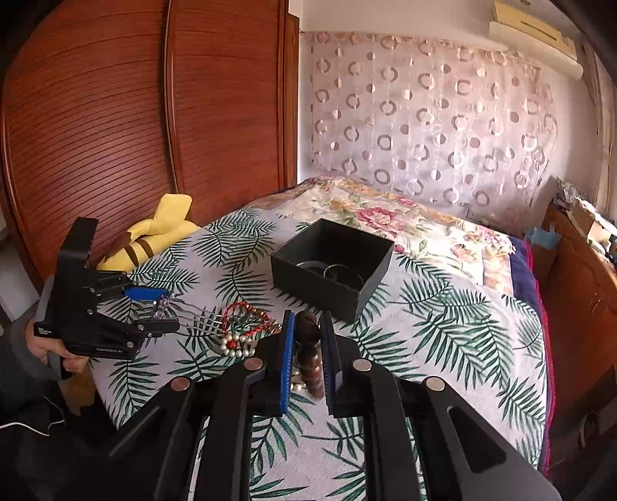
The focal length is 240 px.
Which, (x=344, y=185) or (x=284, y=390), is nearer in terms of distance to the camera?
(x=284, y=390)

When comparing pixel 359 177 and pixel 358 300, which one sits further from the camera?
pixel 359 177

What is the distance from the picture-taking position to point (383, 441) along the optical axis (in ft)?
0.149

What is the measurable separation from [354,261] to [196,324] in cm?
25.4

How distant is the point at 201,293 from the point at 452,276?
0.407 metres

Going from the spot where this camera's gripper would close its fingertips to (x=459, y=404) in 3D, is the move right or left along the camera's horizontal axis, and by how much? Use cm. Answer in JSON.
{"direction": "right", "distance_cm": 4.7}

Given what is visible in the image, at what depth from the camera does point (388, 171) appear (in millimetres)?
1959

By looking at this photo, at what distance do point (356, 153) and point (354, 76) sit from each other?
2.513 ft

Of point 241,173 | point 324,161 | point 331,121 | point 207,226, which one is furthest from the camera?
point 324,161

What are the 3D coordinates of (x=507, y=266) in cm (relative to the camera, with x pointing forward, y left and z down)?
(83.2, -95.2, 3.2)

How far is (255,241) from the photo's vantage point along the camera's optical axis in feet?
1.444

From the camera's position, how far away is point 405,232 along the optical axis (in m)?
1.065

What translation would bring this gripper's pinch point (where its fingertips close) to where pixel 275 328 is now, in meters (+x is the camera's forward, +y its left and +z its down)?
(0.147, 0.040, 0.045)

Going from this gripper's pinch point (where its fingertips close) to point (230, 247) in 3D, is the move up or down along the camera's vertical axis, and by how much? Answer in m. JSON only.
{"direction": "up", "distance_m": 0.060}

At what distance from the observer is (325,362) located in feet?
0.280

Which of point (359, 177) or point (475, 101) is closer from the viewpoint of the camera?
point (475, 101)

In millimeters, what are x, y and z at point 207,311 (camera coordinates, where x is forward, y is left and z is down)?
(299, 136, 70)

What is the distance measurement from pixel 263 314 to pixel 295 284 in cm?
5.7

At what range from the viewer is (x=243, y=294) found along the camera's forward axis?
32.7 centimetres

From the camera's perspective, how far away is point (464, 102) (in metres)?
1.252

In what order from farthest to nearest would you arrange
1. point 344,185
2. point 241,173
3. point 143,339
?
point 344,185, point 241,173, point 143,339

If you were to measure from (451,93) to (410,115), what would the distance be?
437mm

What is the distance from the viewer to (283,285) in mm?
327

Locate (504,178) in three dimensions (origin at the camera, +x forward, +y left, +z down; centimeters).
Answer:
(136.1, -162.0, -67.4)

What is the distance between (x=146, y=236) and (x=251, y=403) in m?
0.746

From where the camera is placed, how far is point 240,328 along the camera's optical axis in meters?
0.279

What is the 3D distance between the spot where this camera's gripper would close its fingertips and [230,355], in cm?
16.2
